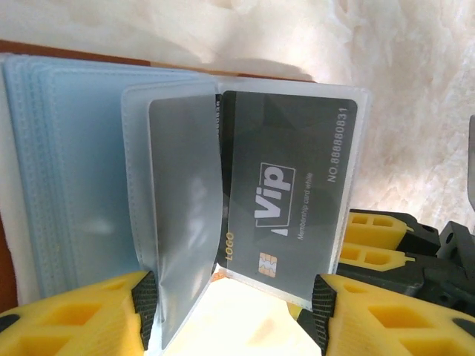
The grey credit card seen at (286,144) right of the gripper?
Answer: yes
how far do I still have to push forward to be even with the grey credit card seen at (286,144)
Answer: 3.5cm
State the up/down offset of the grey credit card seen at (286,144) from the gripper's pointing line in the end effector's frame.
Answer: up by 3.6cm
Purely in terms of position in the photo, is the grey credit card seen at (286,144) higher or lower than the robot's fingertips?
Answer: higher
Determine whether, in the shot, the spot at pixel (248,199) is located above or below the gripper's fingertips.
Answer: above
